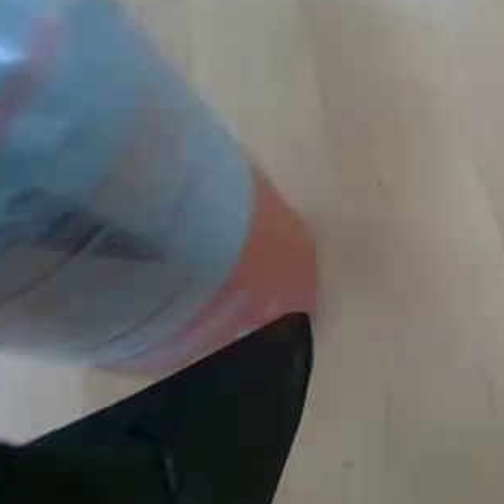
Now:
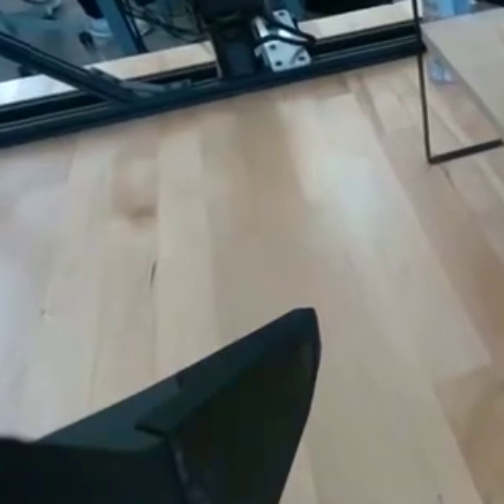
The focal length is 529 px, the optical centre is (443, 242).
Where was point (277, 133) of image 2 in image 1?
out of view
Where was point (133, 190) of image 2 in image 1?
out of view
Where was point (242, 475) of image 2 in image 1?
on the gripper
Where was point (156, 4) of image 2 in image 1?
out of view
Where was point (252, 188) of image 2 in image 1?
out of view
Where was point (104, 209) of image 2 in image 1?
out of view
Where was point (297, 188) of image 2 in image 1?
out of view
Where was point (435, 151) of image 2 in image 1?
out of view
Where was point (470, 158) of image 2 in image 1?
out of view
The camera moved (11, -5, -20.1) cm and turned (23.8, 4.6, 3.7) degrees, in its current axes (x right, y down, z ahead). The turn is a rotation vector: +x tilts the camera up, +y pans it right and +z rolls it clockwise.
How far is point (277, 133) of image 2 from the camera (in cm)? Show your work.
Match in image 1: out of view, so can't triangulate
Depth by eye ≈ 61.3 cm
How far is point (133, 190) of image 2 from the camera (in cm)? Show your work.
Match in image 1: out of view, so can't triangulate
Depth by eye ≈ 55.0 cm
